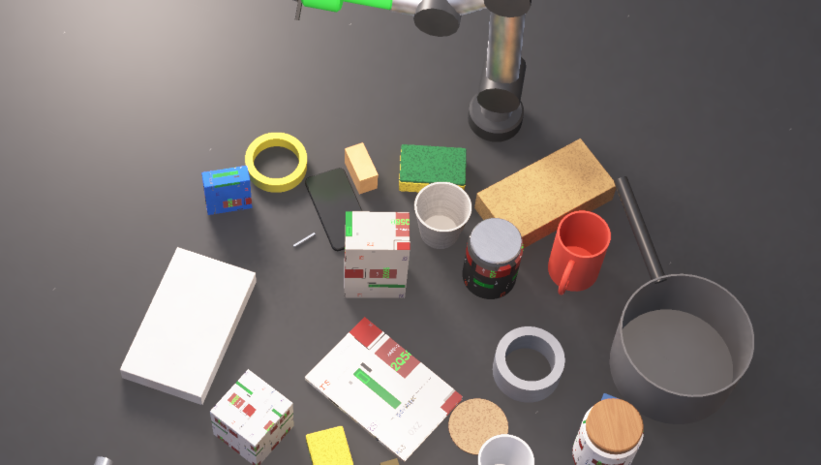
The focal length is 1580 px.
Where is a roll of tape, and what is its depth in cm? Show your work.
Position in the image: (538, 344)
Edges: (519, 400), (537, 328)
Size in pixels = √((537 − 519)² + (400 − 328)²) = 74 px
Actual size ≈ 11.4 cm
Distance from the camera = focal length × actual size ÷ size in pixels = 1580 × 11.4 ÷ 74 = 243.4 cm
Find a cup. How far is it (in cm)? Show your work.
Position in the image: (441, 213)
Edges: (442, 182), (442, 248)
Size in pixels = 248 − 182 = 66 px
Actual size ≈ 10.4 cm
Distance from the camera = focal length × actual size ÷ size in pixels = 1580 × 10.4 ÷ 66 = 249.0 cm
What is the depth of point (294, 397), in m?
2.373
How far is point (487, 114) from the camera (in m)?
2.577
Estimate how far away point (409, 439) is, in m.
2.338
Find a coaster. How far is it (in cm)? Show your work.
Position in the image: (476, 424)
Edges: (453, 440), (499, 408)
Size in pixels = √((499 − 453)² + (440 − 408)²) = 56 px
Actual size ≈ 8.7 cm
Distance from the camera = focal length × actual size ÷ size in pixels = 1580 × 8.7 ÷ 56 = 245.5 cm
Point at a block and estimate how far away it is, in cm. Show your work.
Position in the image: (361, 168)
Edges: (351, 146), (370, 189)
Size in pixels = √((370 − 351)² + (189 − 146)²) = 47 px
Actual size ≈ 7.5 cm
Distance from the camera = focal length × actual size ÷ size in pixels = 1580 × 7.5 ÷ 47 = 252.1 cm
